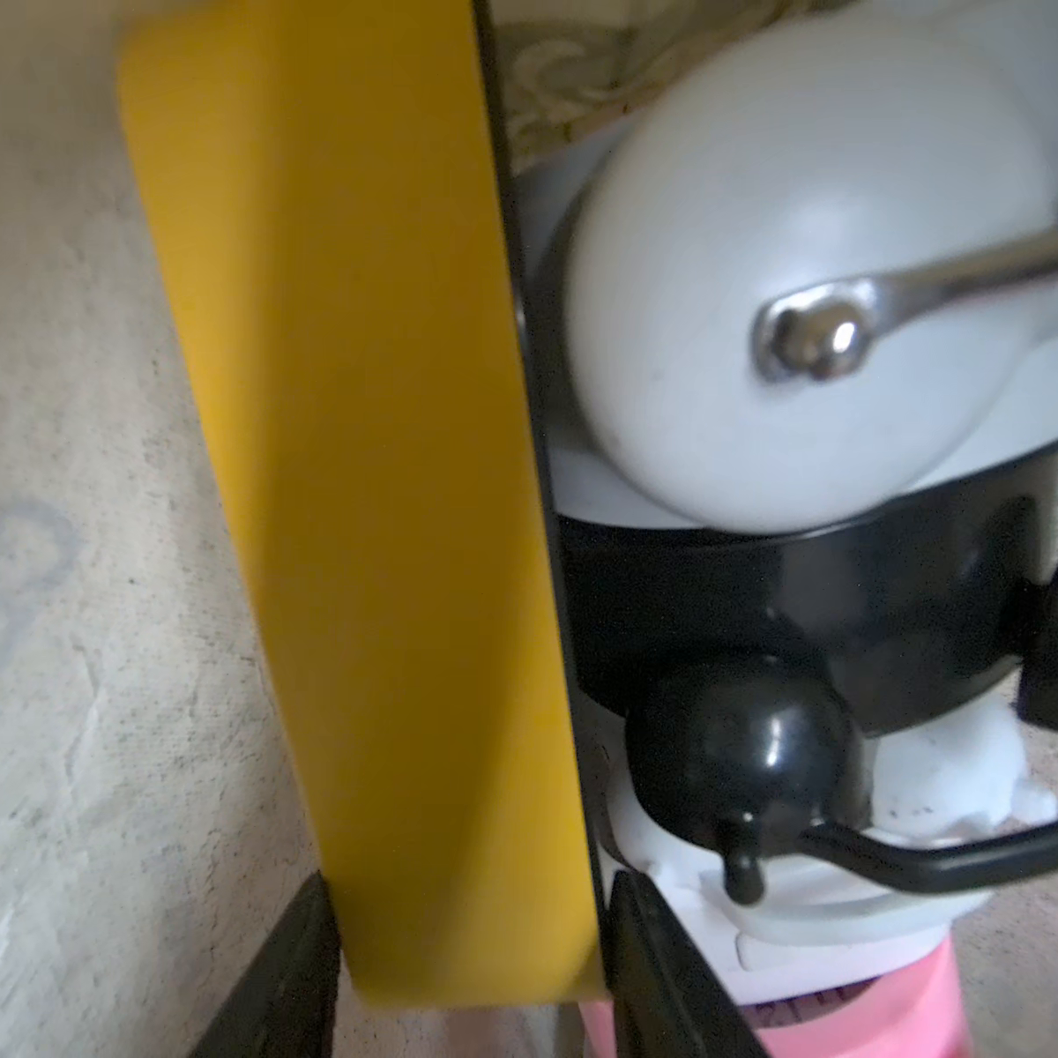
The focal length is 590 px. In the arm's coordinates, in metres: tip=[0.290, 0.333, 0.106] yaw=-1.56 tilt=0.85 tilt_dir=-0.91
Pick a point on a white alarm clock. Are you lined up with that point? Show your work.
White alarm clock: at (803, 302)
Where the gripper would land if lowered vertically: (486, 893)
Gap right in the image ≈ -0.001 m
Gap up in the image ≈ 0.074 m
Image right, in the arm's axes = (cos(yaw), sin(yaw)) = (cos(-1.56), sin(-1.56)) = (0.011, -1.000)
Image up, in the arm's axes = (-sin(yaw), cos(yaw)) = (1.000, 0.011)
Move = gap right · image right + gap up · image up = -0.001 · (0.011, -1.000) + 0.074 · (1.000, 0.011) = (0.074, 0.002) m
Target = tip + move = (0.290, 0.333) + (0.074, 0.002) = (0.364, 0.335) m
Distance to move = √(0.074² + 0.002²) = 0.074 m
Lined up (within 0.02 m)? 0.074 ≥ 0.02, so no
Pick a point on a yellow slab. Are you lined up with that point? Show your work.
Yellow slab: at (373, 502)
Where the gripper would land if lowered vertically: (486, 893)
Gap right in the image ≈ -0.026 m
Gap up in the image ≈ 0.056 m
Image right, in the arm's axes = (cos(yaw), sin(yaw)) = (cos(-1.56), sin(-1.56)) = (0.011, -1.000)
Image up, in the arm's axes = (-sin(yaw), cos(yaw)) = (1.000, 0.011)
Move = gap right · image right + gap up · image up = -0.026 · (0.011, -1.000) + 0.056 · (1.000, 0.011) = (0.056, 0.027) m
Target = tip + move = (0.290, 0.333) + (0.056, 0.027) = (0.346, 0.360) m
Distance to move = √(0.056² + 0.027²) = 0.062 m
Lined up (within 0.02 m)? 0.062 ≥ 0.02, so no
